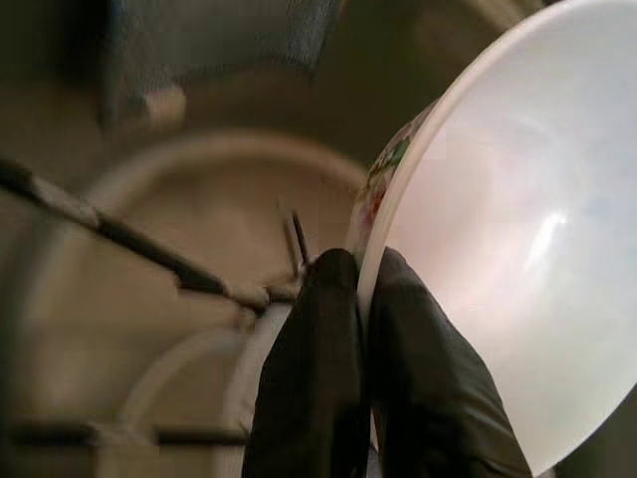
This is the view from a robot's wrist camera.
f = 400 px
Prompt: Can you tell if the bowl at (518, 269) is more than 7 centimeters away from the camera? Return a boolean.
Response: True

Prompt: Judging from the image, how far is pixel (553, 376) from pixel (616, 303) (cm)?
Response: 3.5 centimeters.

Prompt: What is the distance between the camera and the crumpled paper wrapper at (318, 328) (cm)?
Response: Not in the image.

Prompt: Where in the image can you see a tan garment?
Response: Tan garment not visible.

